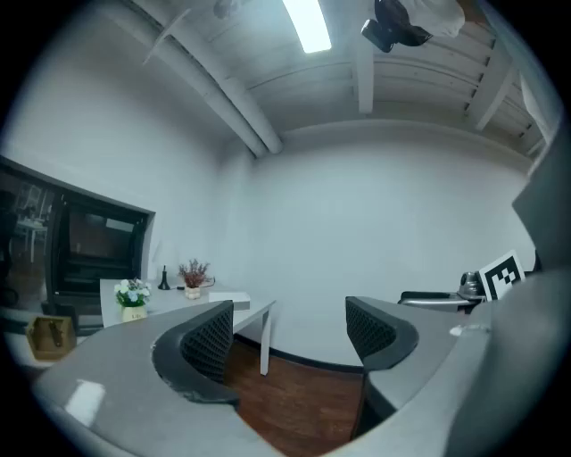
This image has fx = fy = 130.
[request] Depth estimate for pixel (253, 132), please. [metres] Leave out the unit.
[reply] 1.28
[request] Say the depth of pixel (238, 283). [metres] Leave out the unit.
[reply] 1.40
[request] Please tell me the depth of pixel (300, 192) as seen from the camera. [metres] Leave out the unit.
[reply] 1.34
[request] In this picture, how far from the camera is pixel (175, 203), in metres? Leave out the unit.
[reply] 1.09
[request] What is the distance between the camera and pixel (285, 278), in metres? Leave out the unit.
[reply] 1.24
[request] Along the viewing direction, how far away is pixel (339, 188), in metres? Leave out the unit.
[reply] 1.20
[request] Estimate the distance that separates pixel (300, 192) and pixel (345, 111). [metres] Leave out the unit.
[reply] 1.07
